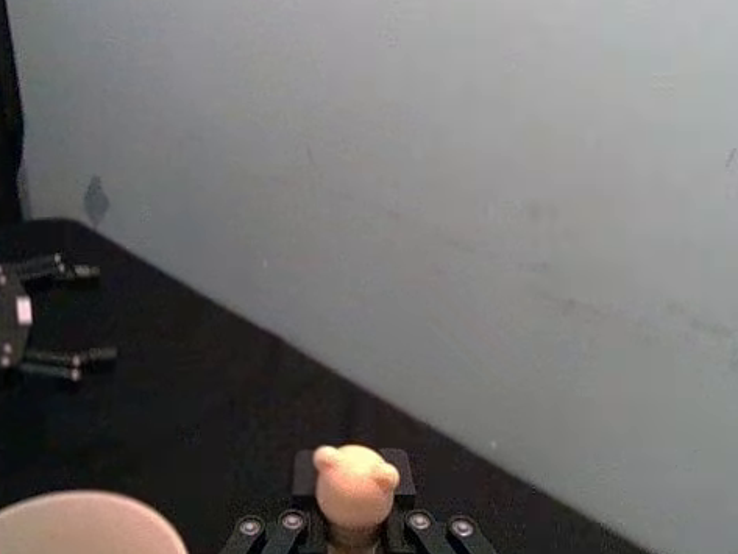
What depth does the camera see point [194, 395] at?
55.0 cm
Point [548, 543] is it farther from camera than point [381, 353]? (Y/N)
N
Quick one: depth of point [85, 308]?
66.0 cm
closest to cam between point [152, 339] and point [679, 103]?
point [679, 103]
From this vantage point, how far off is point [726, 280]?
39.8 cm
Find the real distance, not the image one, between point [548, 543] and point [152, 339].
41.3 cm
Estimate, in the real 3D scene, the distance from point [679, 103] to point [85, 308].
59.1 cm
